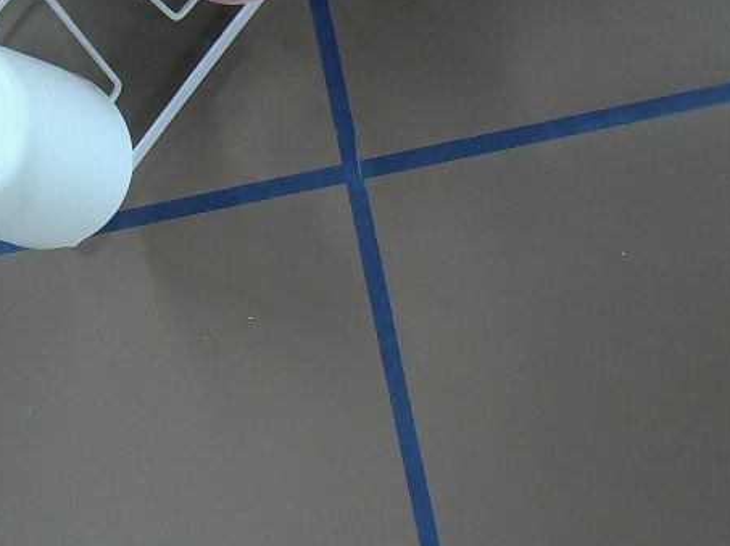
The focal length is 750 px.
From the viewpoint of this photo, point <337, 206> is 38.8 centimeters away.
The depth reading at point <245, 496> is 38.7 centimeters.
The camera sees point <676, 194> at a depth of 38.9 centimeters.
